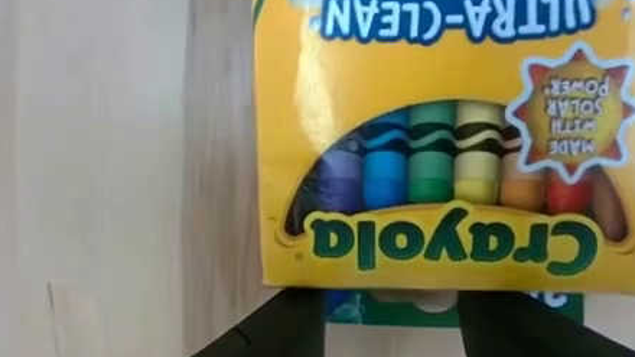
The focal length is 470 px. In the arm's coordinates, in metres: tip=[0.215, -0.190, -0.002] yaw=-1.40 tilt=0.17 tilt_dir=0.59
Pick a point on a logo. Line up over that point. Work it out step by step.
Logo: pixel (455, 240)
Where the gripper would land: (391, 289)
Gap right in the picture: about 0.010 m
Gap up in the picture: about 0.018 m
Picture right, in the arm's axes = (cos(yaw), sin(yaw)) = (cos(-1.40), sin(-1.40)) = (0.170, -0.985)
Picture up, in the arm's axes = (-sin(yaw), cos(yaw)) = (0.985, 0.170)
Move = gap right * picture right + gap up * picture up = 0.010 * (0.170, -0.985) + 0.018 * (0.985, 0.170) = (0.019, -0.007) m
Target = tip + move = (0.215, -0.190) + (0.019, -0.007) = (0.234, -0.197) m
Distance to move = sqrt(0.019^2 + (-0.007)^2) = 0.02025 m
Lined up before the move (within 0.02 m)? 0.02025 >= 0.02, so no
